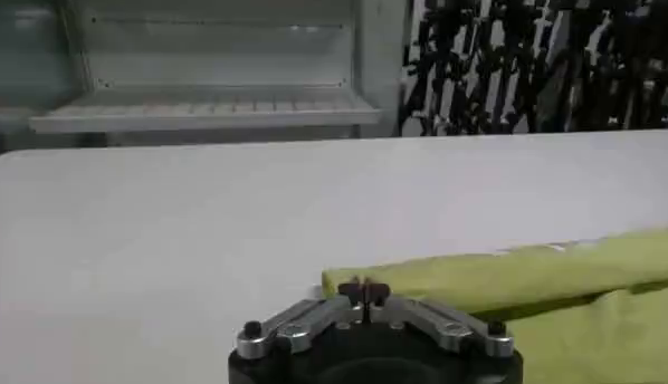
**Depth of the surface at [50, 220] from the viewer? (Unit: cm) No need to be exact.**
Depth: 36 centimeters.

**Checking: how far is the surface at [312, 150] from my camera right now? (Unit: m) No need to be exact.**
The surface at [312, 150] sits about 0.56 meters away.

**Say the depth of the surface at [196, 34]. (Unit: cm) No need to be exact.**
That's 121 centimeters.

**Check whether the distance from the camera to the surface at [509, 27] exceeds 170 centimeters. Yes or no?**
No

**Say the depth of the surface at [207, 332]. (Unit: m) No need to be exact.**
It's about 0.24 meters away.

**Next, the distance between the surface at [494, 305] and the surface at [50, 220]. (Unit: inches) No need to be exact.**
About 16 inches.

